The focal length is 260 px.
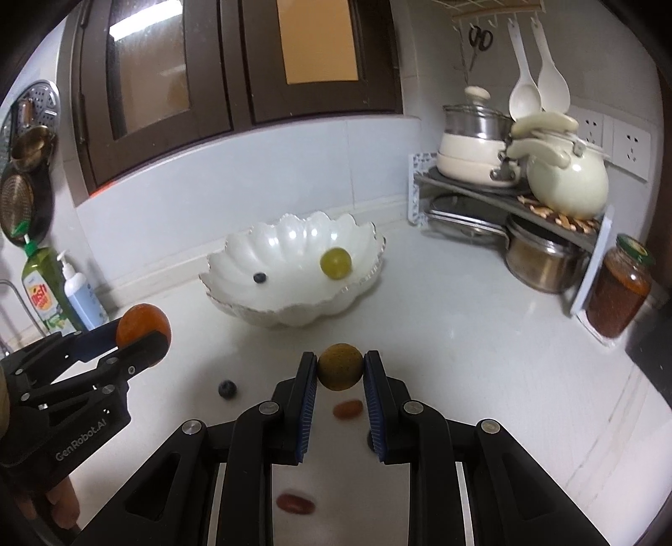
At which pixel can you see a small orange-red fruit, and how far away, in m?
(347, 408), 0.229 m

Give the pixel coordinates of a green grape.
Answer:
(335, 263)

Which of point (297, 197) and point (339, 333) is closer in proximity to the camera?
point (339, 333)

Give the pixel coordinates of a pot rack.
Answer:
(496, 189)

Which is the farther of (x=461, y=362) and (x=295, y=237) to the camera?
(x=295, y=237)

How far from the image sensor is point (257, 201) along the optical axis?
46.5 centimetres

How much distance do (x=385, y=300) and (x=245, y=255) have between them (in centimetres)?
26.4

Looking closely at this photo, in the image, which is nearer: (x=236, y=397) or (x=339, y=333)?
(x=236, y=397)

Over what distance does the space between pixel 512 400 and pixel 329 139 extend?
51.6 centimetres

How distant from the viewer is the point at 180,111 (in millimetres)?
353

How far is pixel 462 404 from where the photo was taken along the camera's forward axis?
0.741ft

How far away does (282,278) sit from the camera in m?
0.430

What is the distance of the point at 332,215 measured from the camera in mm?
538

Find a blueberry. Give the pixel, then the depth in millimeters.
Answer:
(261,277), 416 millimeters

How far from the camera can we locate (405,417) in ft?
0.223

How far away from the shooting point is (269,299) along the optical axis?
385 millimetres

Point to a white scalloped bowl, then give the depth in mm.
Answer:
(235, 256), 436 mm

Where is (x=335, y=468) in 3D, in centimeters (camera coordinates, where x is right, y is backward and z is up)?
(-0.4, -19.1, -16.0)

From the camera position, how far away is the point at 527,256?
1.112 ft

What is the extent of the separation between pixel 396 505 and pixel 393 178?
58.6 centimetres

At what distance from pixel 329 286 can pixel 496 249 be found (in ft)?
1.166

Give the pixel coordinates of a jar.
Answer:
[620,286]

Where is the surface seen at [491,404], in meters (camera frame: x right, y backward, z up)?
(0.159, -0.218, -0.121)
